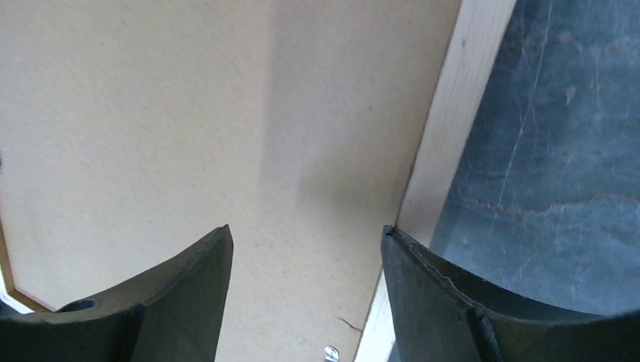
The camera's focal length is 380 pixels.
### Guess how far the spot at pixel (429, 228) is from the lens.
Roughly 0.155 m.

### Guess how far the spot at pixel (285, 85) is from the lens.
Roughly 0.165 m.

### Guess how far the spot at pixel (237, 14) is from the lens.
Roughly 0.163 m.

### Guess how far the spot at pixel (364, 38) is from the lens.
Roughly 0.146 m.

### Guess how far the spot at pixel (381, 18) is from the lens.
Roughly 0.142 m.

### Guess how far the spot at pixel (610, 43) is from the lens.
Roughly 0.123 m.

